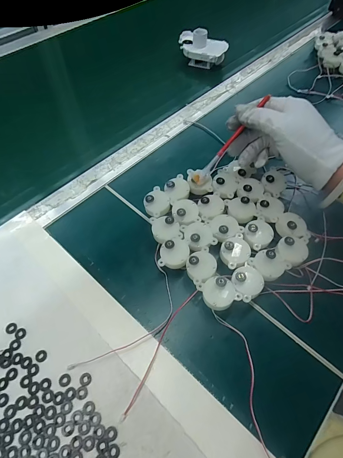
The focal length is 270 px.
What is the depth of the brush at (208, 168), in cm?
32.4
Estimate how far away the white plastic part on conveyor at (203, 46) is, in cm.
54.7
